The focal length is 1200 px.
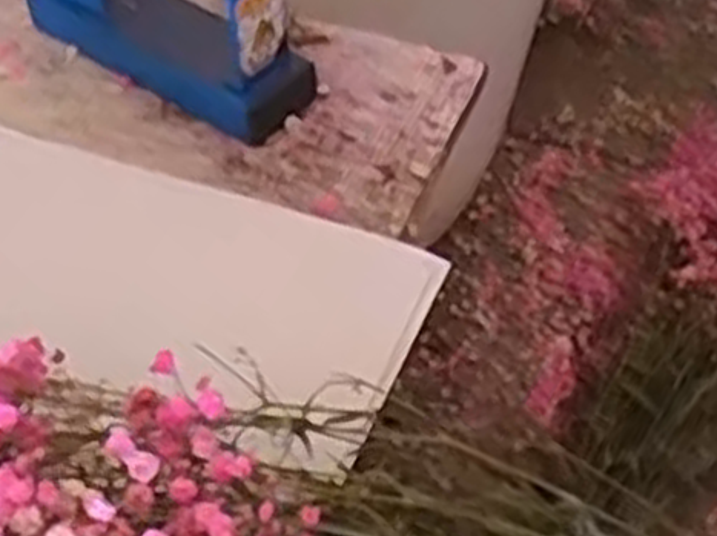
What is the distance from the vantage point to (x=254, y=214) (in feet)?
2.31

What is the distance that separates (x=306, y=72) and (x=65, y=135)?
15.5 centimetres

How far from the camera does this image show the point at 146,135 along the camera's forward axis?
2.457ft

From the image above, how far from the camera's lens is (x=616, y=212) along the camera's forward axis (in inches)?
62.29

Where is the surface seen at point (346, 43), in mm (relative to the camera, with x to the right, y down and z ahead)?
(-8, -151, 806)

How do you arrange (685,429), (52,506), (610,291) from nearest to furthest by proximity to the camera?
(52,506)
(685,429)
(610,291)

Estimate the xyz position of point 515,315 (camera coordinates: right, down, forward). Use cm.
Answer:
(19.0, 5.8, 146.7)

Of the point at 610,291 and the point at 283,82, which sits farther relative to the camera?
the point at 610,291

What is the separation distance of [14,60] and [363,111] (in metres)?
0.24

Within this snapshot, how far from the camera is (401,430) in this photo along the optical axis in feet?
4.33

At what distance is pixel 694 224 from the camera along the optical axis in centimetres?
138.5

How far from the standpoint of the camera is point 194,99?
74.8cm

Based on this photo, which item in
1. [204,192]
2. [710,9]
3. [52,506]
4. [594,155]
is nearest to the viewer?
[52,506]

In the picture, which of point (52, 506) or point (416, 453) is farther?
point (416, 453)

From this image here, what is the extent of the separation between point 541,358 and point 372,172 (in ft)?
2.40

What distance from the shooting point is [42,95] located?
30.53 inches

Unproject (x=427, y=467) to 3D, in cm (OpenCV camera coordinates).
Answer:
(7.3, 21.2, 127.8)

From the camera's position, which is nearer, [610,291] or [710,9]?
[610,291]

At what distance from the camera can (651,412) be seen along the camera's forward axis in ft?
4.16

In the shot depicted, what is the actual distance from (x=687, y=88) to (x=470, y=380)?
25.67 inches

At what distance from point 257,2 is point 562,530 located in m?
0.34

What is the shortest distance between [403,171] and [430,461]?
24.70 inches

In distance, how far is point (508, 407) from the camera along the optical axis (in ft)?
4.45
